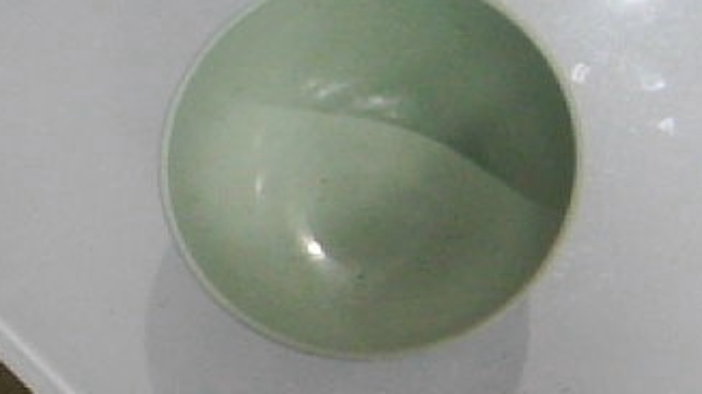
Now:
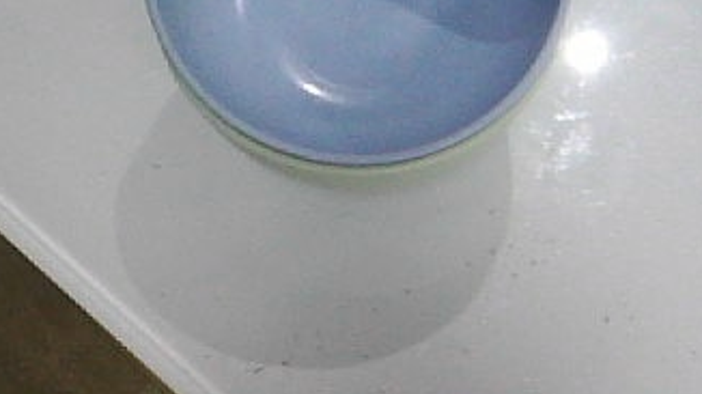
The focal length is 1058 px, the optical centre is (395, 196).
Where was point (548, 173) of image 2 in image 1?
[563, 313]
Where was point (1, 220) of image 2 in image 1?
[11, 361]
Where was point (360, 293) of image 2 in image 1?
out of view
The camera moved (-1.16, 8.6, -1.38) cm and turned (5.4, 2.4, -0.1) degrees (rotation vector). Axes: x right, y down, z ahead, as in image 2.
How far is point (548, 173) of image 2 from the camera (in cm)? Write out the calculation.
Match in image 1: (563, 313)
Lens distortion: small
With the camera's turn undone = (563, 313) rotated by (-5.4, -2.4, 0.1) degrees = (520, 415)
Disparity in y = 415 - 173 = 242 px
Pixels from centre = 415 - 196 = 219 px
Depth = (focal length * move down - pixels from centre * move ahead) / disparity = (1058 * 8.6 - 219 * (-1.38)) / 242 = (9098.8 - (-302.22)) / 242 = 9401.02 / 242 = 38.8 cm
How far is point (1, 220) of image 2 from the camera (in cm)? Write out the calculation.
Match in image 1: (11, 361)
Lens distortion: small
With the camera's turn undone = (11, 361) rotated by (-5.4, -2.4, 0.1) degrees = (-49, 468)
Disparity in y = 468 - 220 = 248 px
Pixels from centre = 468 - 196 = 272 px
Depth = (focal length * move down - pixels from centre * move ahead) / disparity = (1058 * 8.6 - 272 * (-1.38)) / 248 = (9098.8 - (-375.36)) / 248 = 9474.16 / 248 = 38.2 cm
